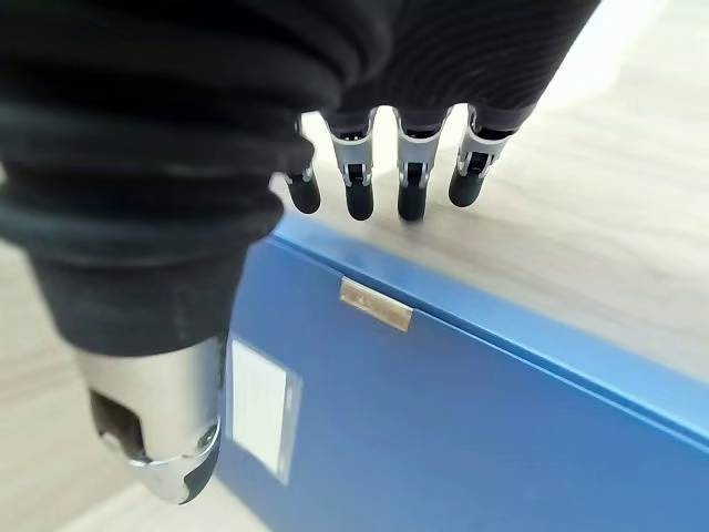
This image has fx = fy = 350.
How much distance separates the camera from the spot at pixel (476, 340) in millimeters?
112 mm
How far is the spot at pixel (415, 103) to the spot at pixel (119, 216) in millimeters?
71 mm
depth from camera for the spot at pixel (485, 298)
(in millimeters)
129 mm
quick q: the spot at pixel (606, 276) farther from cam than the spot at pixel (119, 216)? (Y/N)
Y
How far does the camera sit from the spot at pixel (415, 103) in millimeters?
84 mm
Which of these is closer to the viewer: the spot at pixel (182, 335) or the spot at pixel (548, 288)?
the spot at pixel (182, 335)
